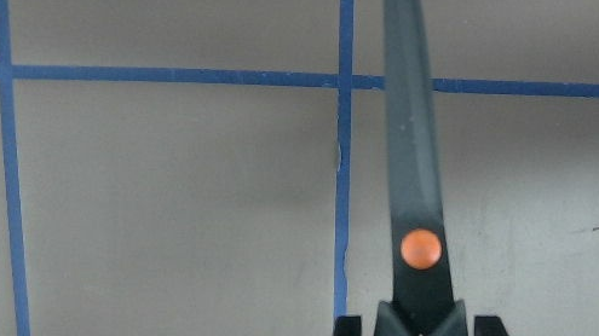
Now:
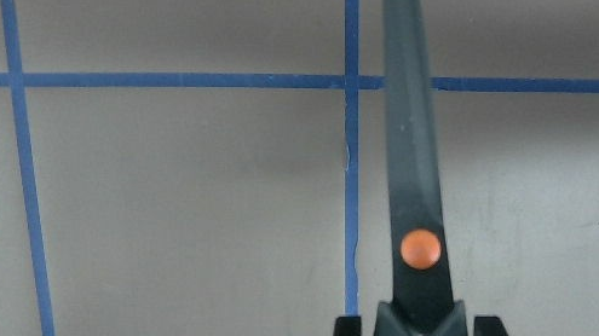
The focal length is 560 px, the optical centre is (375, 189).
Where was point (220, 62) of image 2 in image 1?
[213, 58]
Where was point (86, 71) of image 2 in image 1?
[76, 65]
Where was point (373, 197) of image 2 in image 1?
[364, 199]
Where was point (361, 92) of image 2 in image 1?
[354, 91]
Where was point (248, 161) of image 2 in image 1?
[238, 159]
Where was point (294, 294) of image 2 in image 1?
[281, 298]
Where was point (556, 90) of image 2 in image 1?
[549, 93]
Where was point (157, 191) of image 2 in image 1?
[144, 188]
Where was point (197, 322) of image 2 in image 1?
[180, 325]
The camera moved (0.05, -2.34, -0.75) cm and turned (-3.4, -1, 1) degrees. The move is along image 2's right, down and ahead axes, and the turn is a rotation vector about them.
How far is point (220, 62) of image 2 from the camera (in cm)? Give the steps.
In image 1: (213, 58)
Lens distortion: small
With the camera's turn undone = (213, 58) rotated by (3.4, 1, -1) degrees = (219, 26)
Parallax in y = 26 - 62 = -36 px
Pixels from centre = 26 - 189 = -163 px
Depth = (focal length · move down - pixels from centre · move ahead) / parallax = (560 · (-2.34) - (-163) · (-0.75)) / (-36) = (-1310.4 - 122.25) / (-36) = -1432.65 / (-36) = 39.8 cm
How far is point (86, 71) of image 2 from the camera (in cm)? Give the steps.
In image 1: (76, 65)
Lens distortion: small
With the camera's turn undone = (76, 65) rotated by (3.4, 1, -1) degrees = (82, 36)
Parallax in y = 36 - 71 = -35 px
Pixels from centre = 36 - 189 = -153 px
Depth = (focal length · move down - pixels from centre · move ahead) / parallax = (560 · (-2.34) - (-153) · (-0.75)) / (-35) = (-1310.4 - 114.75) / (-35) = -1425.15 / (-35) = 40.7 cm
